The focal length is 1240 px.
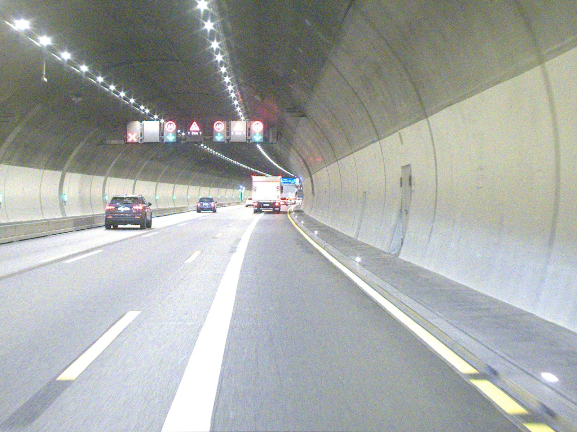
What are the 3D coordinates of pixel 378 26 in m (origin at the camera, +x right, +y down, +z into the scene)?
(1.84, -3.84, 25.18)

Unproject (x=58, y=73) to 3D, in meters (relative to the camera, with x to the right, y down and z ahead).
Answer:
(-10.32, -6.36, 55.36)

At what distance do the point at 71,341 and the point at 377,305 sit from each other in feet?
18.4

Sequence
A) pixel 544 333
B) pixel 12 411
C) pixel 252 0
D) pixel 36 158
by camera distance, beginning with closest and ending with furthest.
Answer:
pixel 12 411, pixel 544 333, pixel 252 0, pixel 36 158

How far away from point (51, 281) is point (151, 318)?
6700 mm

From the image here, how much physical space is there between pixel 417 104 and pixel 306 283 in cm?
703

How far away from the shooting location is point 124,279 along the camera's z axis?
21.9 m

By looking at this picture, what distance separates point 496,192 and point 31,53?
1274 inches

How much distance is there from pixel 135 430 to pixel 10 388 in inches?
79.5

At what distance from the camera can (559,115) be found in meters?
14.9

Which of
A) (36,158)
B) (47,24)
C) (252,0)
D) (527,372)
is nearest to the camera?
(527,372)

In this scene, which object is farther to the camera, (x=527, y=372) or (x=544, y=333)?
(x=544, y=333)

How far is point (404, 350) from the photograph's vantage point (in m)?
12.2

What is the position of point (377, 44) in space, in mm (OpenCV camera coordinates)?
(1944, -3753, 27134)

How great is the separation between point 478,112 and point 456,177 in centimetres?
337

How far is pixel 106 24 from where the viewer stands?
48.0 metres

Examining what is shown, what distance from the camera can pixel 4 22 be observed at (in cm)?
4097

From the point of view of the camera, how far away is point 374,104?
113 ft

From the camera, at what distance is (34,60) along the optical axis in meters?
49.9

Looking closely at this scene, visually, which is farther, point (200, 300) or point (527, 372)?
point (200, 300)

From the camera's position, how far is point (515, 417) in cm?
857

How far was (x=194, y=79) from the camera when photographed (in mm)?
73318

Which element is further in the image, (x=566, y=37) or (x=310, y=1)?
(x=310, y=1)
